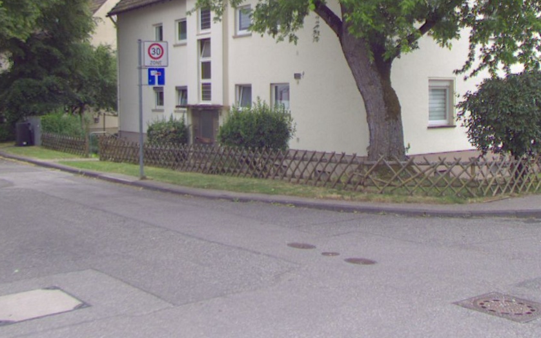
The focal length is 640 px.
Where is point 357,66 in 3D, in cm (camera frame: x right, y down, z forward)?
(192, -218, 1403)

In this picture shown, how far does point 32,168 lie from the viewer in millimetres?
17668

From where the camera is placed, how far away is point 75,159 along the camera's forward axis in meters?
19.6

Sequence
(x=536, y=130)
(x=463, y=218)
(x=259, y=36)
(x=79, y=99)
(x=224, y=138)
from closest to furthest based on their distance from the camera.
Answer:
(x=463, y=218), (x=536, y=130), (x=224, y=138), (x=259, y=36), (x=79, y=99)

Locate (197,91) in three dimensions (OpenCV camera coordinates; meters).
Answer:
(-2.93, -3.01, 25.63)

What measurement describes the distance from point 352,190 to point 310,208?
160 cm

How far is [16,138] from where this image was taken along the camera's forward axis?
93.4ft

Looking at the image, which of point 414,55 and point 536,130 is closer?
point 536,130

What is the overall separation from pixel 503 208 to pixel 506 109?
8.55ft

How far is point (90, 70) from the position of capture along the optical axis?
34261 millimetres

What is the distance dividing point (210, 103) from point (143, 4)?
853 cm

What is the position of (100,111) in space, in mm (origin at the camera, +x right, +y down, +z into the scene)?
(-10770, -3530, 40241)

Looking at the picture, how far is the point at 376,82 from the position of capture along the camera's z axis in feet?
46.0

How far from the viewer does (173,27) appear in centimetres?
2743

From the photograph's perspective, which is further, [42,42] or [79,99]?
[79,99]

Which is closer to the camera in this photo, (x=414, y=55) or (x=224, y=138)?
(x=224, y=138)

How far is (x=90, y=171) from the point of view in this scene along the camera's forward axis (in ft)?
54.8

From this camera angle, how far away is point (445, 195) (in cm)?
1159

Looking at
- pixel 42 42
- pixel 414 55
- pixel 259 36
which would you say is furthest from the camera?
pixel 42 42

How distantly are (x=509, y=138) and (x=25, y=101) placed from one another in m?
22.2

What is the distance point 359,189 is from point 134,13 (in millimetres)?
21583

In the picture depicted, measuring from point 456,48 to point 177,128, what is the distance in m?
11.4

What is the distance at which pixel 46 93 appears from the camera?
1172 inches
